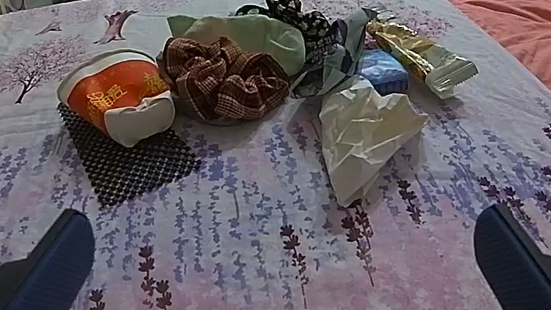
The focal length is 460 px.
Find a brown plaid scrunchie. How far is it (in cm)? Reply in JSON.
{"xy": [230, 87], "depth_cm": 34.3}
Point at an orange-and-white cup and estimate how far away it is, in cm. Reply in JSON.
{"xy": [120, 103], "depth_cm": 34.2}
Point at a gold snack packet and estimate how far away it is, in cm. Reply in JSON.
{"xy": [420, 52], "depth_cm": 40.4}
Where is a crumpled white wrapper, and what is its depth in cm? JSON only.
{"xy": [367, 135], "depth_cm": 30.1}
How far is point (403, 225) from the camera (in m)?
0.269
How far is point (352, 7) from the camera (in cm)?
55.7
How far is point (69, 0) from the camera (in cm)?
239.2
